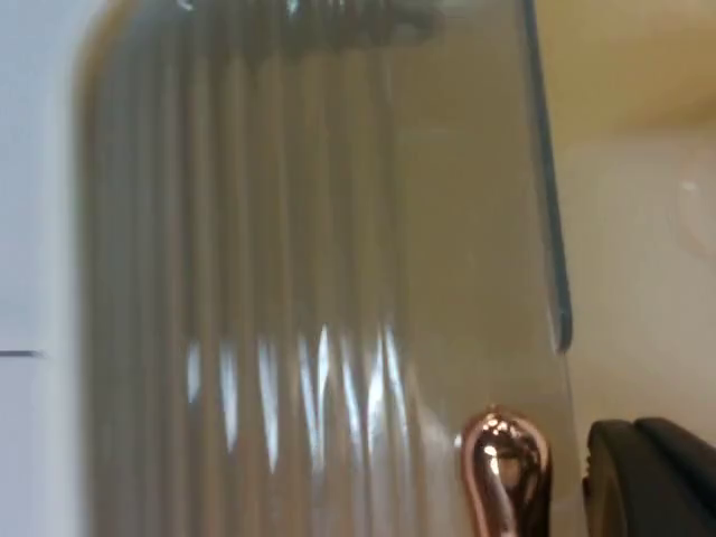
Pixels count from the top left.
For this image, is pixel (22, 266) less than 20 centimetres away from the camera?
no
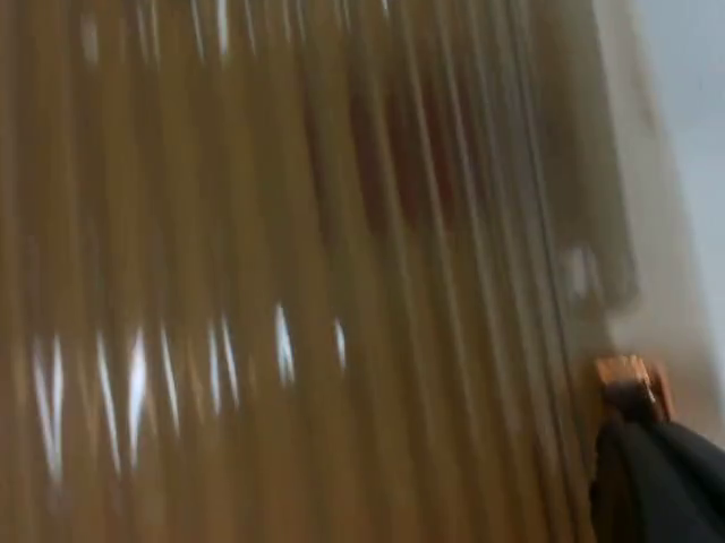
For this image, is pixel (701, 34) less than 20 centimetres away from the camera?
no
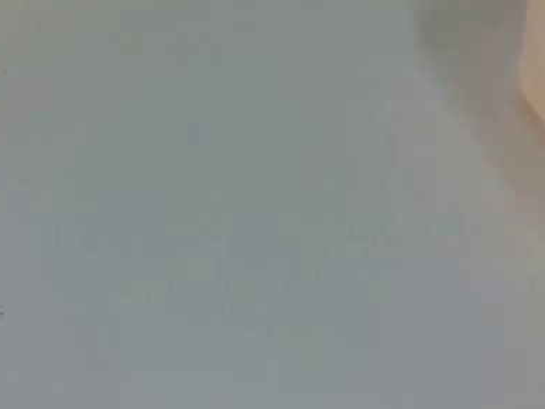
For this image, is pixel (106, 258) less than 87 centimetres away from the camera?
yes
